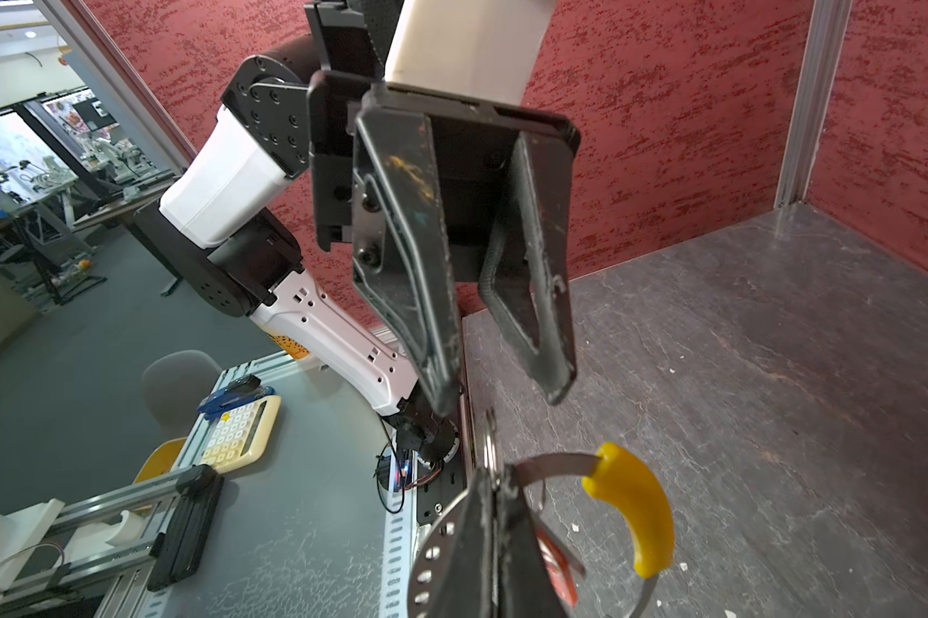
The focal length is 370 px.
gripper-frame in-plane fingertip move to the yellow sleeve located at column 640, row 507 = 53 millimetres to the right, then 35 millimetres down.
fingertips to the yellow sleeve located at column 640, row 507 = 66 millimetres.
